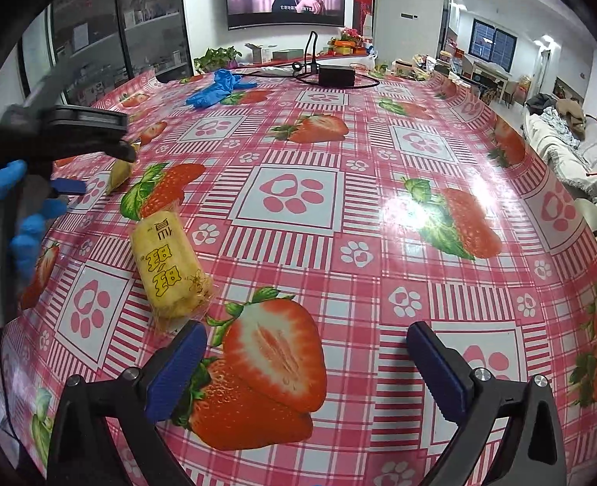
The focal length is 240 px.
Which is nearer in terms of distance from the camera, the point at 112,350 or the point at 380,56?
the point at 112,350

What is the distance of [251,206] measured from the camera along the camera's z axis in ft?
0.537

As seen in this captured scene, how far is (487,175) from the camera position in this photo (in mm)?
187

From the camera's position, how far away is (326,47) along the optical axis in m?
2.302

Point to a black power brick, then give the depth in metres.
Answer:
(335, 74), 0.347 metres

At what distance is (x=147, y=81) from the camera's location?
18.62 inches

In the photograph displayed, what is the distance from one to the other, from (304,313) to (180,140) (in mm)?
252

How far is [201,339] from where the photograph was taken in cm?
10.0

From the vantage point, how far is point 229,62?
156.3cm

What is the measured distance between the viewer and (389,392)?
89mm

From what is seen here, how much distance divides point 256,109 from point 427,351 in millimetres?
328

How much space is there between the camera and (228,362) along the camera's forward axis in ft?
0.331

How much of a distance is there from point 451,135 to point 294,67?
13.93 inches

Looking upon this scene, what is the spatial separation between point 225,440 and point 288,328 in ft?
0.213

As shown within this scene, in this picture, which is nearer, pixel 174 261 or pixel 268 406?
pixel 268 406

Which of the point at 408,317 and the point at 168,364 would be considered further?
the point at 408,317

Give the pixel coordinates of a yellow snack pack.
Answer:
(168,266)

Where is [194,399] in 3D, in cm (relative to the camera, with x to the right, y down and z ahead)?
(-5.0, 7.4, 8.8)

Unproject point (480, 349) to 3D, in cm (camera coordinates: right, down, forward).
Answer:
(10.1, 5.8, 9.4)

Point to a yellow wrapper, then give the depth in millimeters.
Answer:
(120, 172), 195 millimeters
